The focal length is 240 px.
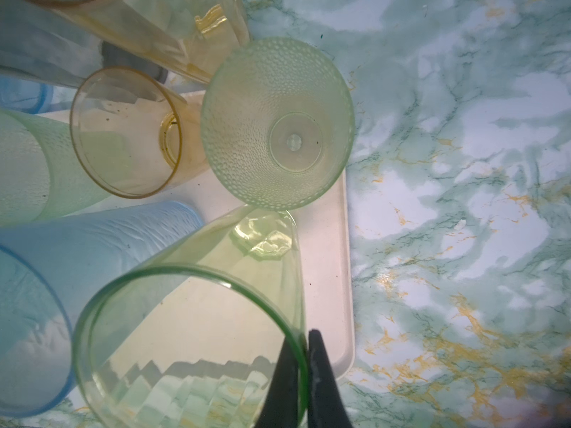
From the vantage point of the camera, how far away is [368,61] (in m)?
0.194

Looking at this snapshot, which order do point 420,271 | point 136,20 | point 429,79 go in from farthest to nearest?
point 420,271 > point 429,79 > point 136,20

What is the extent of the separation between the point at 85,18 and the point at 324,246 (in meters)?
0.200

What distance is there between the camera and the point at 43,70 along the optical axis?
140 millimetres

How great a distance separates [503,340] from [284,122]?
281 millimetres

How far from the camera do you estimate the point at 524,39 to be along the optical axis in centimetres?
17.4

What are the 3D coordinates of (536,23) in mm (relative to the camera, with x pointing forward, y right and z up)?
(170, 194, 139)

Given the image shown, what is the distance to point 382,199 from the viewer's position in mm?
213

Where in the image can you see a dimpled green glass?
(277,122)

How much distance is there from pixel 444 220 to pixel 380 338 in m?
0.125

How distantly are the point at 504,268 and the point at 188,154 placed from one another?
278 mm

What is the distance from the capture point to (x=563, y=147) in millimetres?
184

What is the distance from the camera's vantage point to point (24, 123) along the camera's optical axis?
159 millimetres

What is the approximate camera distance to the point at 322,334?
0.801 ft

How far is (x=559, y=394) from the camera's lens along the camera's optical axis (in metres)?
0.224

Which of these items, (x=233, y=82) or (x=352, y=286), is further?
(x=352, y=286)

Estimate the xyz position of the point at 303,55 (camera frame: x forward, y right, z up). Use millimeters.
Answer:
(110, 9, 69)

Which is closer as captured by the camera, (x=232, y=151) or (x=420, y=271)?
(x=232, y=151)
